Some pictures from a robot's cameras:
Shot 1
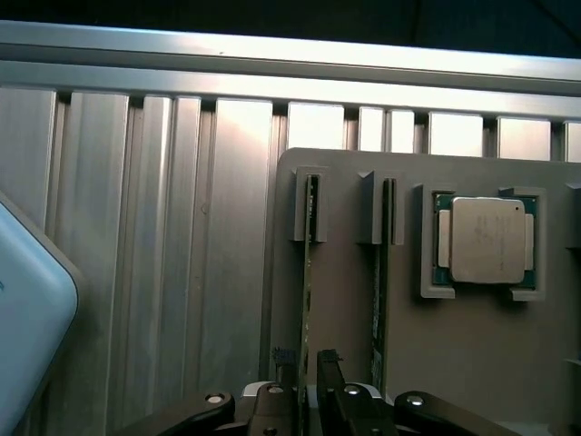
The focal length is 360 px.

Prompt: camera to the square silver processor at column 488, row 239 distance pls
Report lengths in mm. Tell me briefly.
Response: About 177 mm.

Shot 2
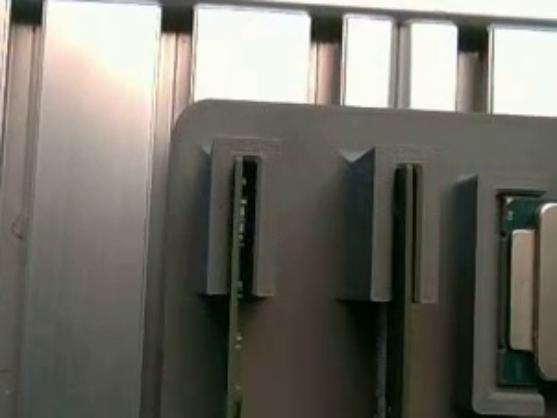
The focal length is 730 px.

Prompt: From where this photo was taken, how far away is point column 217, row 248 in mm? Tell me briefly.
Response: Depth: 163 mm.

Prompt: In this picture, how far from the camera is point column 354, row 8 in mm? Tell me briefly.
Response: Depth: 203 mm.

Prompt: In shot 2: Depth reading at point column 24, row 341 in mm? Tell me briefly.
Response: 179 mm, roughly.

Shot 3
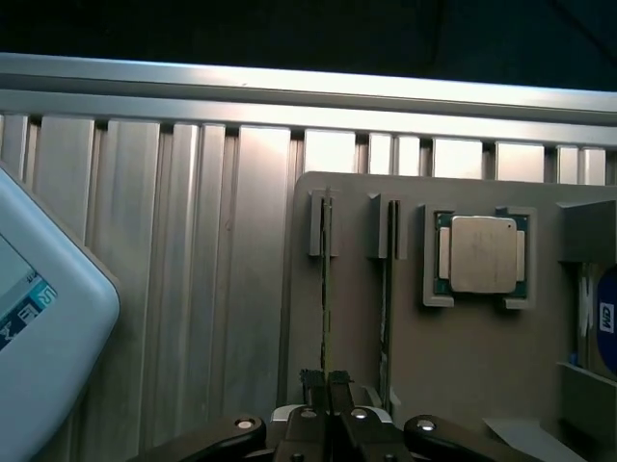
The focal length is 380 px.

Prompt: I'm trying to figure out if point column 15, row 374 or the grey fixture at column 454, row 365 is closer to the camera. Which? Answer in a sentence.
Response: The closer one is point column 15, row 374.

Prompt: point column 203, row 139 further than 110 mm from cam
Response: yes

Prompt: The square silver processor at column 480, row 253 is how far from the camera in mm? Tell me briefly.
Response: About 210 mm.

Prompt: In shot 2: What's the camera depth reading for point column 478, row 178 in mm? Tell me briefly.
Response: Around 184 mm.

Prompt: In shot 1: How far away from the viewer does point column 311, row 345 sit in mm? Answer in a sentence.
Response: I'd estimate 186 mm.

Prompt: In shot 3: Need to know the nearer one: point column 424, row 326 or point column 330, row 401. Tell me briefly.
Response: Point column 330, row 401, I think.

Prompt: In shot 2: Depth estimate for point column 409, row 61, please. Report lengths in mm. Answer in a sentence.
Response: I'd estimate 204 mm.

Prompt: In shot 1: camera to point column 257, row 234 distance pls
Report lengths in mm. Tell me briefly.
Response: Around 195 mm.

